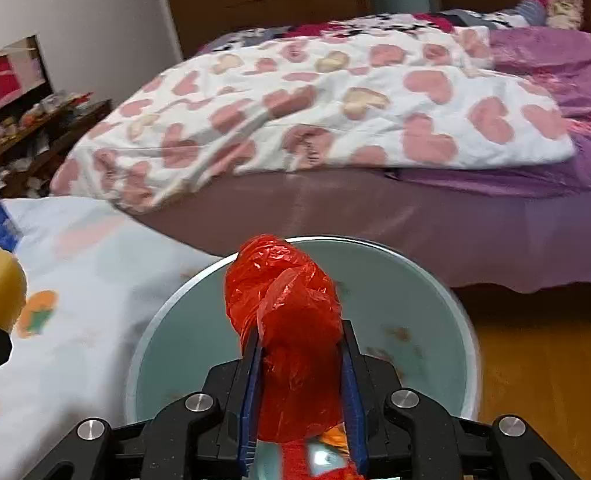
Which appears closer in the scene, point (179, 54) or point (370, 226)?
point (370, 226)

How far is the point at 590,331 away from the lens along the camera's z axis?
2.370ft

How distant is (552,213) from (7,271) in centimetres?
80.7

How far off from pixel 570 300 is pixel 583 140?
0.537 metres

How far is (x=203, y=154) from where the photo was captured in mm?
763

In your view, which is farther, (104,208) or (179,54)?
(179,54)

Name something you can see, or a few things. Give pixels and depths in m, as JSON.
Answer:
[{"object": "knotted red plastic bag", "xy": [286, 328], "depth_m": 0.105}, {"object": "pale green bin", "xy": [166, 358], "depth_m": 0.243}]

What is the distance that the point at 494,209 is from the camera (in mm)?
625

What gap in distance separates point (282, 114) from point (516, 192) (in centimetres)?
50.5

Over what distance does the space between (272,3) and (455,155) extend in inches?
114.81

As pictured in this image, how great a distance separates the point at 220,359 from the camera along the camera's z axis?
0.307 meters

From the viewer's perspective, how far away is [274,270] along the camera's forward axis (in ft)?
0.455

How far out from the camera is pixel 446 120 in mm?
638

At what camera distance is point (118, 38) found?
8.991 ft

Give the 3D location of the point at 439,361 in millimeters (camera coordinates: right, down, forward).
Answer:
(101, 85, 228)

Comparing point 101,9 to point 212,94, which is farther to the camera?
point 101,9

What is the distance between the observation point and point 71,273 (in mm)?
282

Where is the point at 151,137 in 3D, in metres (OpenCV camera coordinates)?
(-0.360, -0.257, 0.824)
